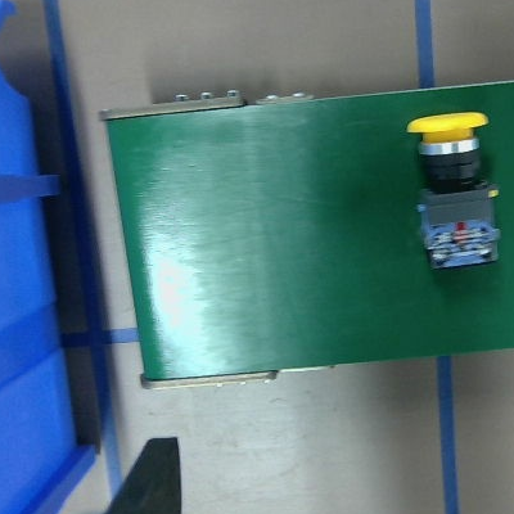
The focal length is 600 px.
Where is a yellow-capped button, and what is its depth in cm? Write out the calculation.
Pixel: (452, 126)
Opposite edges: (409, 131), (486, 124)
Apparent size = √((486 - 409)² + (131 - 124)²) = 77 px
Real size ≈ 4.1 cm
Distance = focal length · real size / apparent size = 600 · 4.1 / 77 = 31.9 cm
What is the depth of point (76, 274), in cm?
41.1
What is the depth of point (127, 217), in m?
0.336
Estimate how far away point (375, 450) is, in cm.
42.6
